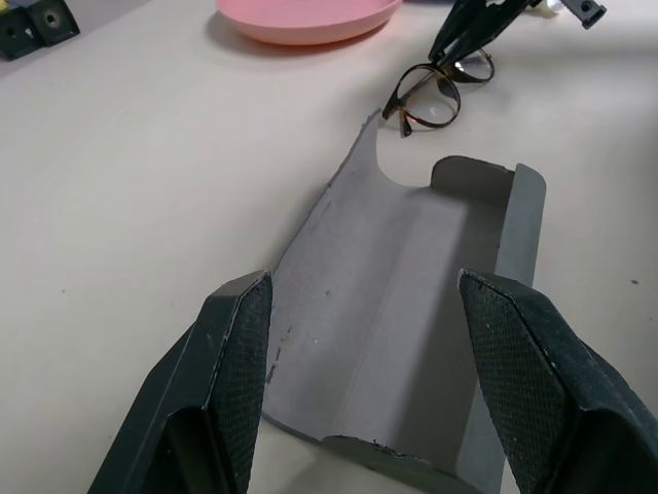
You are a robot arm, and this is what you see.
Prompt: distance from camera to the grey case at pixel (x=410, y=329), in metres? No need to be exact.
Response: 0.17

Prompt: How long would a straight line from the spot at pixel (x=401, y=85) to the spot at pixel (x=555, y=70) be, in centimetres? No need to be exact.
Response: 12

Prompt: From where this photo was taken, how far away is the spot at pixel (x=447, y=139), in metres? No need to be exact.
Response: 0.26

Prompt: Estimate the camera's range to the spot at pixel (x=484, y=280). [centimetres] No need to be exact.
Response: 9

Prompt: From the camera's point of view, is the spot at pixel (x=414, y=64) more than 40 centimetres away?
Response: no

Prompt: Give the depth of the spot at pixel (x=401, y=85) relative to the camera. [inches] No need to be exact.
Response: 12

